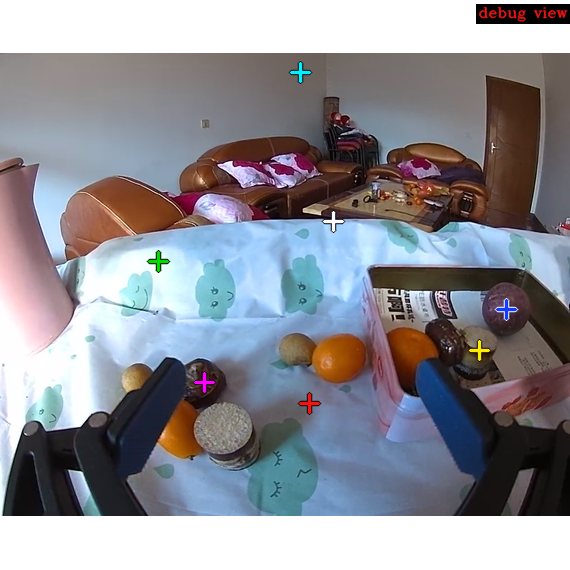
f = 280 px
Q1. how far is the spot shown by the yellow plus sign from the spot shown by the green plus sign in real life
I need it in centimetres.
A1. 32.3

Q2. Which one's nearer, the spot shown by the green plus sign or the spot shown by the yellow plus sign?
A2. spot shown by the yellow plus sign

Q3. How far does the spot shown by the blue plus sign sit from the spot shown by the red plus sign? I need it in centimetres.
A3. 18.8

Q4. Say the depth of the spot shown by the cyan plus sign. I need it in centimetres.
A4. 322.4

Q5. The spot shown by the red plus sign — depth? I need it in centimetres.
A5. 18.2

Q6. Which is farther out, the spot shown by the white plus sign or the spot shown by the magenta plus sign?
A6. spot shown by the white plus sign

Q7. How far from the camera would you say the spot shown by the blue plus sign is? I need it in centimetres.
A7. 18.8

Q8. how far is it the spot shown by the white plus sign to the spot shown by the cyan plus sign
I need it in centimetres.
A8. 422.4

